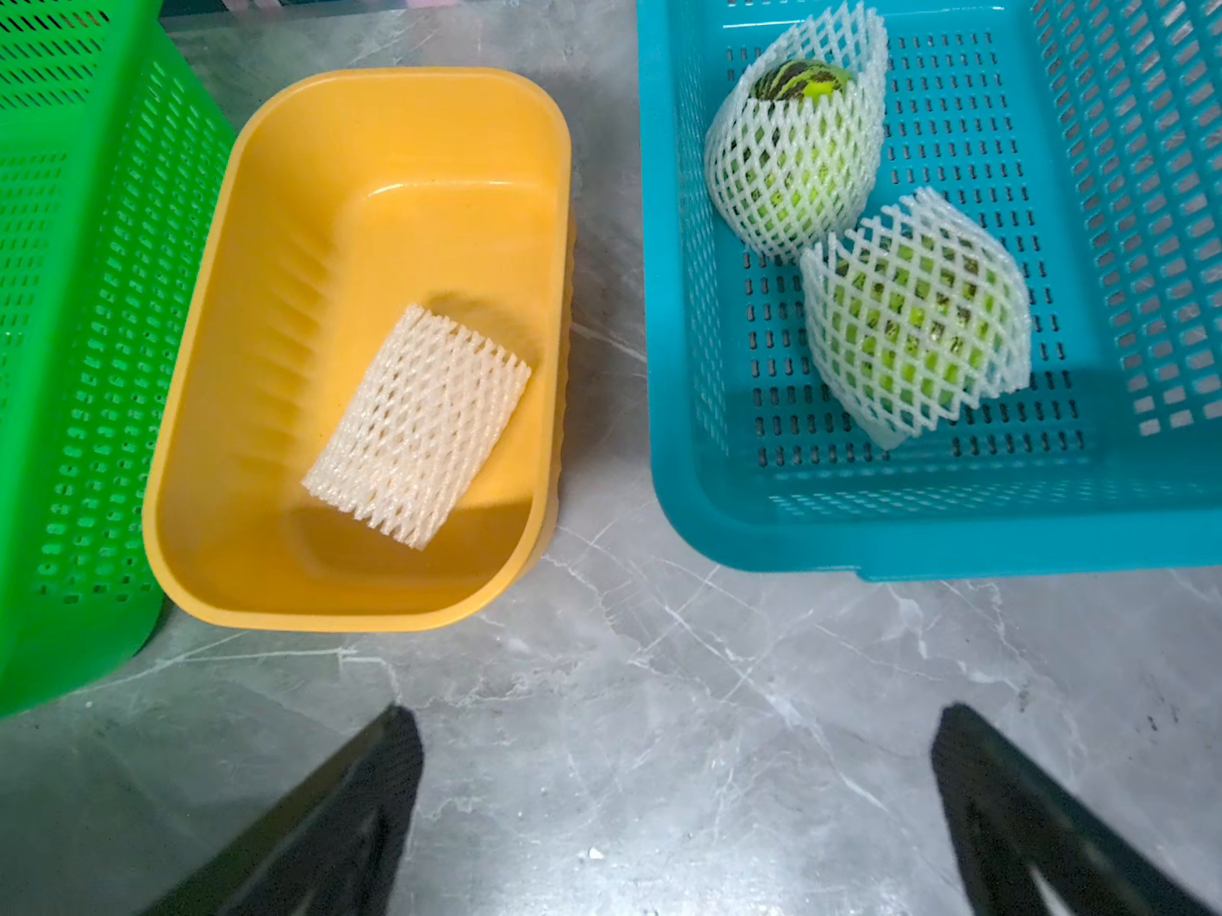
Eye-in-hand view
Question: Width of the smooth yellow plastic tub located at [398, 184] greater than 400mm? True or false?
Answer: false

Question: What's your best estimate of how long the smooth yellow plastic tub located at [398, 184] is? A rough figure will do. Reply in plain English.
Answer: It's about 249mm long.

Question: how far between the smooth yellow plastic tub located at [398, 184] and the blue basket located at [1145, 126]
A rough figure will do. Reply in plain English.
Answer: That's roughly 395mm.

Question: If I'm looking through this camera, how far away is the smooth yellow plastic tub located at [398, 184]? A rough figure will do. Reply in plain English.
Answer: Roughly 310mm.

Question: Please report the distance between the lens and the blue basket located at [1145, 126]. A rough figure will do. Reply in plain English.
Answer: Roughly 254mm from the viewpoint.

